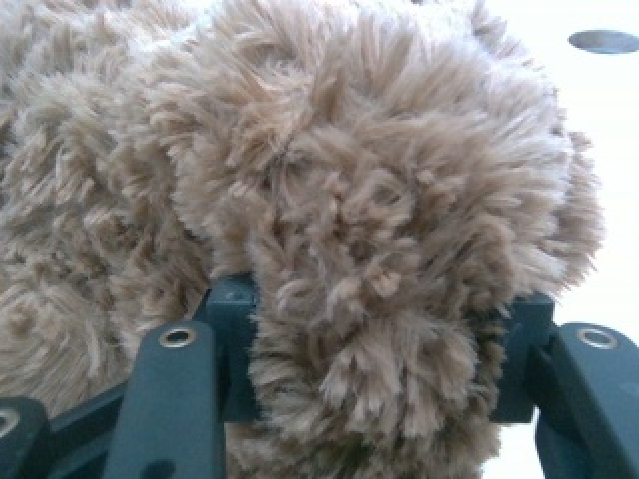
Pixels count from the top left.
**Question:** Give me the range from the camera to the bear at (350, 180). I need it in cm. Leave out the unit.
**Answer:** 7.3

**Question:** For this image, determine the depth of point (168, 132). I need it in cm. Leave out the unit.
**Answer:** 8.4

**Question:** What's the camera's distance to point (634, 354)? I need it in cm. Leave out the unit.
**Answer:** 6.8

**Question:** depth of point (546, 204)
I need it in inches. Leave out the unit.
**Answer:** 3.0

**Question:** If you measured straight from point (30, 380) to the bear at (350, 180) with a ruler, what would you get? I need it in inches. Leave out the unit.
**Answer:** 3.5

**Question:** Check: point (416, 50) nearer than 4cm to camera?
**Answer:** no

